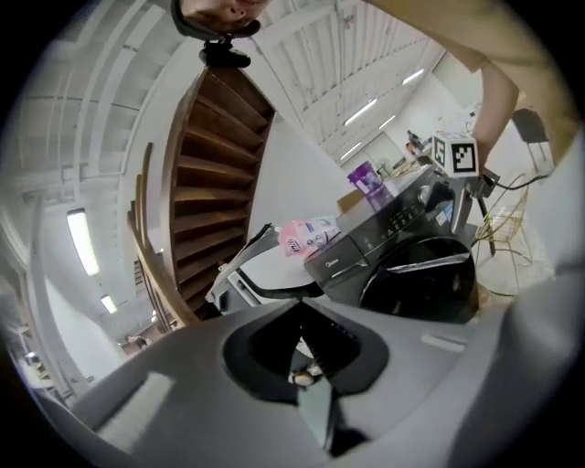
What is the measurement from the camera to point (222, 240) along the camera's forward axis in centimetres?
162.1

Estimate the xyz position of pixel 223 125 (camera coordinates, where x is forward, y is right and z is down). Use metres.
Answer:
(1.057, -0.687, -1.054)

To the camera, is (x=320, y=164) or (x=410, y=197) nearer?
(x=410, y=197)

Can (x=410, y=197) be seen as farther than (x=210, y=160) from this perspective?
No

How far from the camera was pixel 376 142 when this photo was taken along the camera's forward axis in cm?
434.2

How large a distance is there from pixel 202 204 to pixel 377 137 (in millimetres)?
6293

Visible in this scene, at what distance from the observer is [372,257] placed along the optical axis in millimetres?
411

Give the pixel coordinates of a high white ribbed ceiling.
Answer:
(306, 50)

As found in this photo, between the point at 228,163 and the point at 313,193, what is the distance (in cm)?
113.7

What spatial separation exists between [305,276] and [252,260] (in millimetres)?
301

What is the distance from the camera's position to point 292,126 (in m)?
1.659

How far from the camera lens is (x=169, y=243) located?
94.0cm

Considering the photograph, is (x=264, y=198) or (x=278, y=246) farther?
(x=264, y=198)

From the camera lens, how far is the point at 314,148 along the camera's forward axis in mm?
1708

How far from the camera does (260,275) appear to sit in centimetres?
70.3

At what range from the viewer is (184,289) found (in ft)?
4.122

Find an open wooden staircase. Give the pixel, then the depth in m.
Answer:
(215, 174), 1.194 m

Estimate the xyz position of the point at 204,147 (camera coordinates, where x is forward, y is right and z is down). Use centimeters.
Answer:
(99.3, -80.5, -77.2)

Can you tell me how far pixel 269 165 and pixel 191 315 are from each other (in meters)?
2.026
